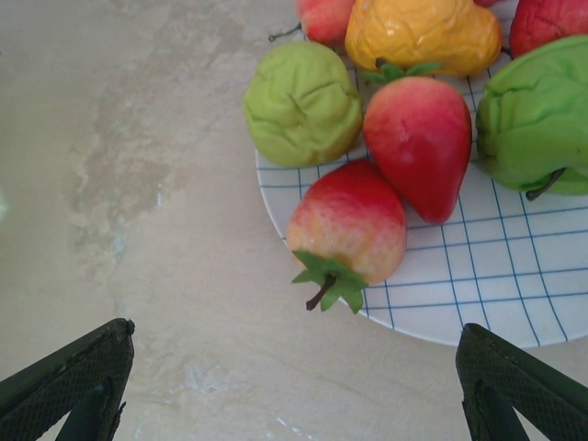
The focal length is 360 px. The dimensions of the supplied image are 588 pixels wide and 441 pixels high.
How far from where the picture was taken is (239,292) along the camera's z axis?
228 millimetres

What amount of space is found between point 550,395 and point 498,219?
0.156 meters

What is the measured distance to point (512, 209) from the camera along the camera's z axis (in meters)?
0.200

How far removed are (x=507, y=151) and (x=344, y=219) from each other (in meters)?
0.079

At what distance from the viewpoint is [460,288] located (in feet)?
0.641

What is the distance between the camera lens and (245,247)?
0.235m

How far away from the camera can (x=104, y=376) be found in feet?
0.273

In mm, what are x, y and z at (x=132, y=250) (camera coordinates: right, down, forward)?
(-112, 23, 254)

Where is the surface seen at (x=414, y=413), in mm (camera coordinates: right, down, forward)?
(65, 103, 190)

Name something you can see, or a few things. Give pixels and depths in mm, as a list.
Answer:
- plate (497, 276): 193 mm
- fruits (418, 142): 168 mm

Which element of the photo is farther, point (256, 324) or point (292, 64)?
point (256, 324)

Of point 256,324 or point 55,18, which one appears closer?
point 256,324

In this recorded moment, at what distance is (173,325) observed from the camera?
0.763 feet

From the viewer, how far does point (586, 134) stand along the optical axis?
0.141 meters

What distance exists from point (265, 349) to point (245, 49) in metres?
0.218

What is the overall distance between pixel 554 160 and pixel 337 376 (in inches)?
5.95

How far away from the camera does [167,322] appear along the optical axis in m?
0.234

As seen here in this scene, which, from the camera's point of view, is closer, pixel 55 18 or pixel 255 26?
pixel 255 26
